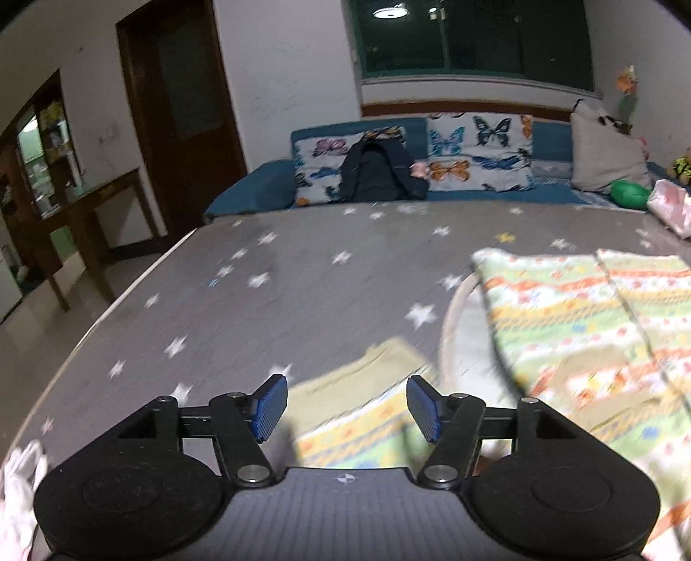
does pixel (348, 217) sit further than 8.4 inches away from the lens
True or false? true
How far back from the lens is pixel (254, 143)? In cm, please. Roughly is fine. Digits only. 181
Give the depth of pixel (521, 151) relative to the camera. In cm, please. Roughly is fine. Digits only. 141
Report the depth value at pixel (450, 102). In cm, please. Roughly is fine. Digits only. 167
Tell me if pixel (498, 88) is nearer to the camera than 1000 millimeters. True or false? false
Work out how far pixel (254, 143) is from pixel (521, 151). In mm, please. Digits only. 1602
